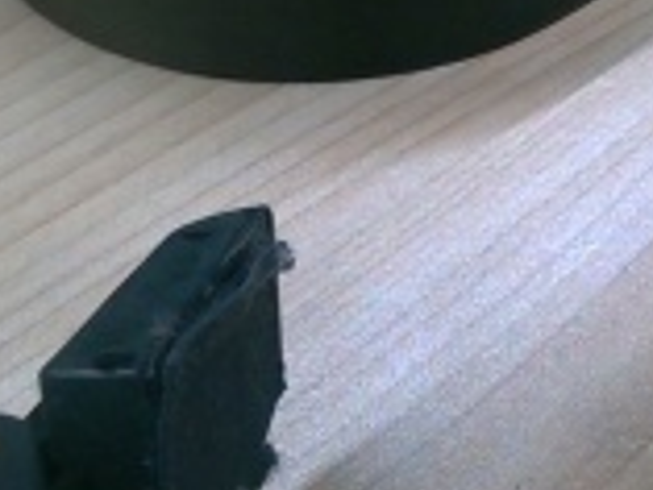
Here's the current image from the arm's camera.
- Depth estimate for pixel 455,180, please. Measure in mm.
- 143 mm
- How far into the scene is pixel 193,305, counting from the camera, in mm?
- 79 mm
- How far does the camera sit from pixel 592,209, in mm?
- 137 mm
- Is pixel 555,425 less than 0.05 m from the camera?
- no
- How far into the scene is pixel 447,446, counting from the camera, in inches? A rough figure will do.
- 5 in
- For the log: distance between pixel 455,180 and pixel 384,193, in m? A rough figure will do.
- 0.01 m
